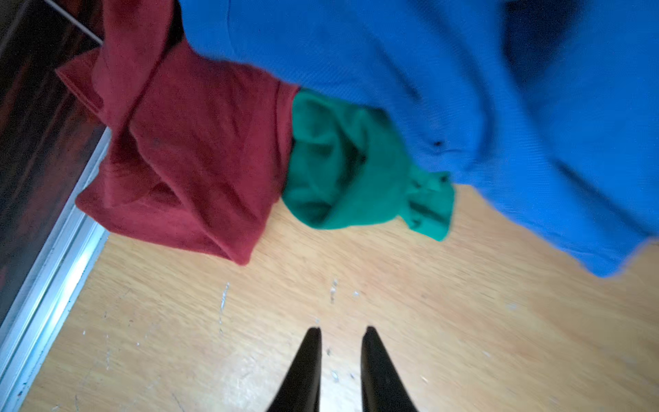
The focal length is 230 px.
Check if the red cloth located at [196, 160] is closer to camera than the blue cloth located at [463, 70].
no
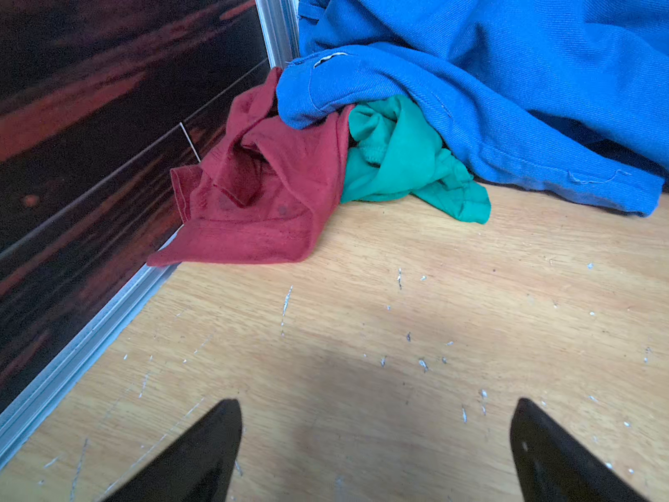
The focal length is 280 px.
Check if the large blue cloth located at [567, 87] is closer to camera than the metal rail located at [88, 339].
yes
